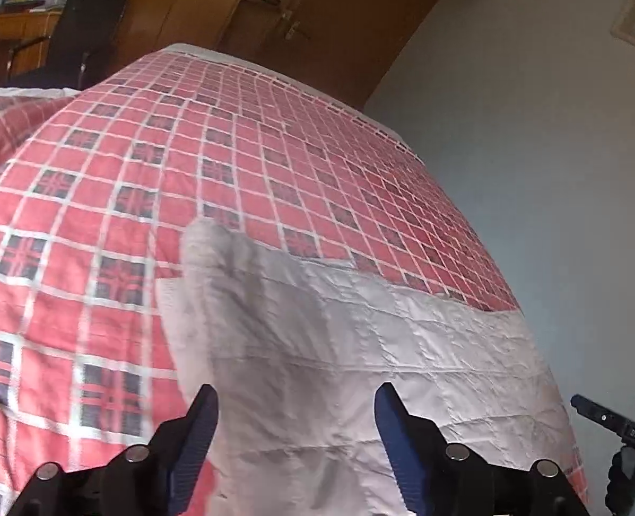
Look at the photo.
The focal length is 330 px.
[request] quick q: the spot at pixel 288,109 farther from cam than the spot at pixel 197,337? Yes or no?
[reply] yes
[request] quick q: the spot at pixel 366,102 farther from cam than the spot at pixel 144,132? Yes or no?
[reply] yes
[request] quick q: the spot at pixel 385,50 farther from cam than the spot at pixel 188,158? Yes or no?
[reply] yes
[request] how far away is the spot at pixel 197,337 from the spot at pixel 385,50
Answer in a sentence.
[reply] A string stretched from the spot at pixel 385,50 to the spot at pixel 197,337 would measure 2.982 m.
[request] need distance the spot at pixel 288,109 to the spot at pixel 366,102
Answer in a sentence.
[reply] The distance from the spot at pixel 288,109 to the spot at pixel 366,102 is 2.273 m.
